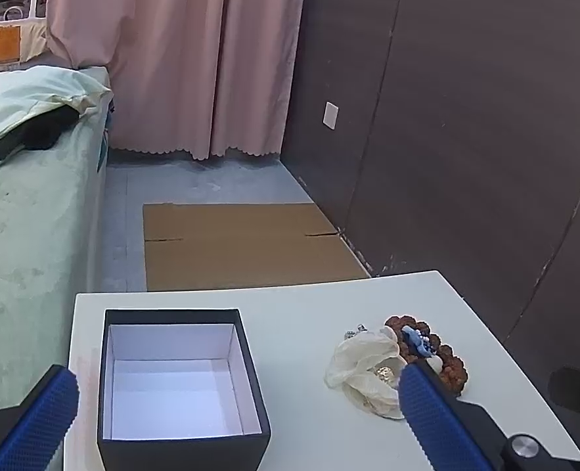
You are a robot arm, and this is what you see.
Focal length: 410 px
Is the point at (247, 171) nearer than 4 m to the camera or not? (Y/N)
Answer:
Y
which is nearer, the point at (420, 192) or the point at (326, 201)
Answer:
the point at (420, 192)
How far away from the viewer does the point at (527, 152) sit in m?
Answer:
0.73 m
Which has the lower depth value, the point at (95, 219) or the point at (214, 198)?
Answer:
the point at (95, 219)
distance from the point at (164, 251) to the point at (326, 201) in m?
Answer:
0.68 m
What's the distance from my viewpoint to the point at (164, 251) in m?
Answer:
1.21 m
